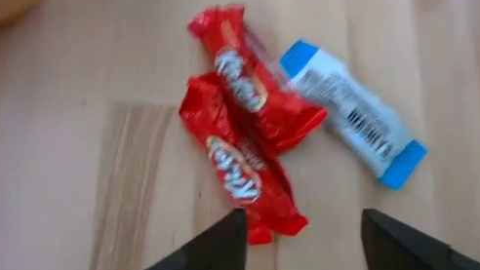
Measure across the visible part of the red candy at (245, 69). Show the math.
Physical size: about 8.2 cm
Opposite edges: (201, 14), (301, 140)
Apparent size = sqrt((301 - 201)^2 + (140 - 14)^2) = 161 px
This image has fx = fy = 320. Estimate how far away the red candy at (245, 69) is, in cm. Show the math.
Distance = focal length * physical size / apparent size = 320 * 8.2 / 161 = 16.3 cm
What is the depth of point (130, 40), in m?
0.162
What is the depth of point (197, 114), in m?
0.148
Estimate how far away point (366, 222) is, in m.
0.101
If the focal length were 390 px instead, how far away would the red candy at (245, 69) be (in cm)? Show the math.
Distance = focal length * physical size / apparent size = 390 * 8.2 / 161 = 19.9 cm
